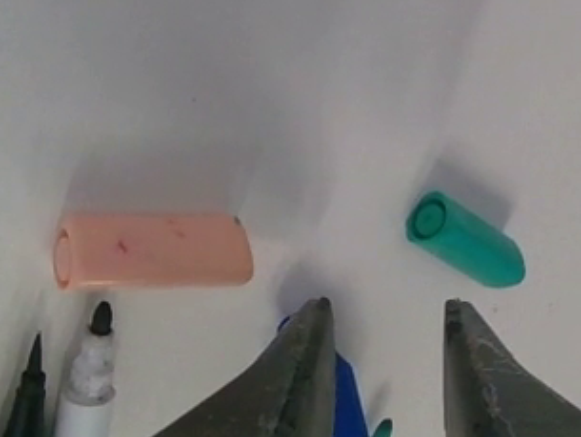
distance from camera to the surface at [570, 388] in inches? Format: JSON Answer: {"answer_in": 9.2}
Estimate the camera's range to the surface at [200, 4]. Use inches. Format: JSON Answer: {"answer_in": 5.0}
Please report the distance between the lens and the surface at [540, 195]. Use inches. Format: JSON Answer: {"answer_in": 7.4}
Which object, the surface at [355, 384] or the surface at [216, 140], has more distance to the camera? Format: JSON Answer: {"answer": "surface at [355, 384]"}
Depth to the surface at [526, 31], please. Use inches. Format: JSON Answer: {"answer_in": 6.4}
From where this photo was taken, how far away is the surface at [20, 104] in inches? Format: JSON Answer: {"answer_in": 4.8}
